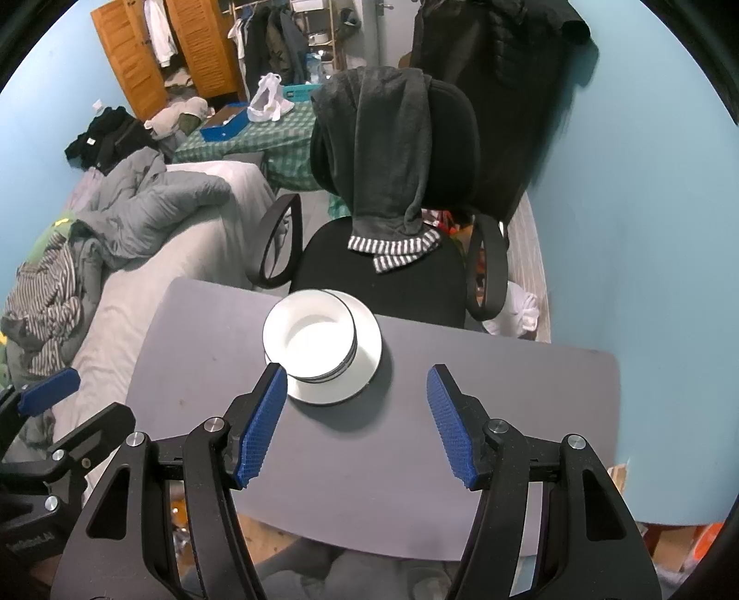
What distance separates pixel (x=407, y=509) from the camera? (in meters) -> 0.304 m.
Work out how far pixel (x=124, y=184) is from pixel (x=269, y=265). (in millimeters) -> 957 mm.
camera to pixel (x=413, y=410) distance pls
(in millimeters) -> 367 mm.
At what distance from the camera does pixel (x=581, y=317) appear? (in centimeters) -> 51.2 cm.
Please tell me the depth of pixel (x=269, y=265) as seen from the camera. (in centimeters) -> 73.8 cm.
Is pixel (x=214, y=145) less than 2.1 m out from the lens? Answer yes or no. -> Yes.
